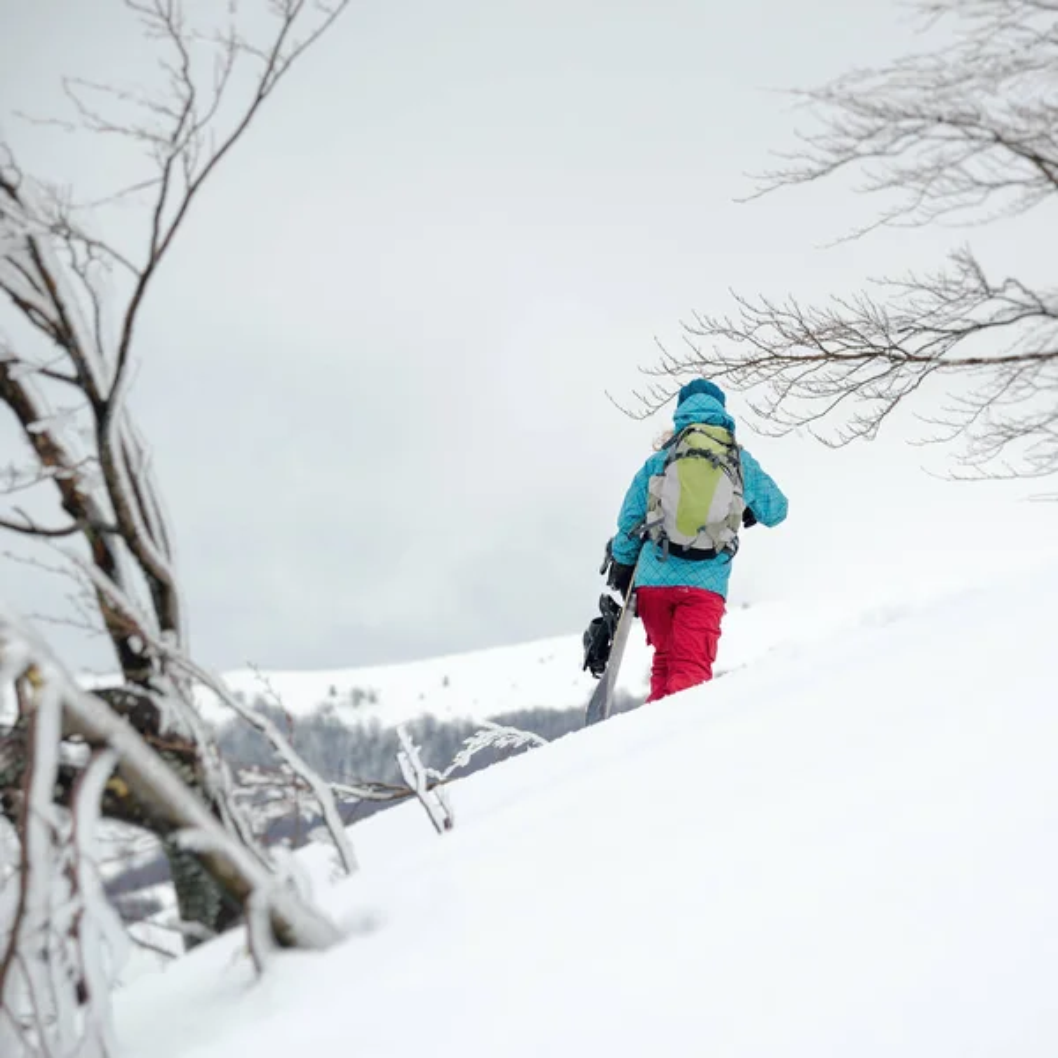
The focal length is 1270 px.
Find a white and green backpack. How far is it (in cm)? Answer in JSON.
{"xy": [697, 494], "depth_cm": 467.9}
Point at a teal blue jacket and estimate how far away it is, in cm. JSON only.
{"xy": [637, 512], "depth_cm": 497.3}
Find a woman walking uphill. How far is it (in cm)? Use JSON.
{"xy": [690, 535], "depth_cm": 469.4}
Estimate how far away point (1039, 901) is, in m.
2.397
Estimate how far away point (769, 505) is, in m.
4.827
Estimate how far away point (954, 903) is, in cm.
240.7
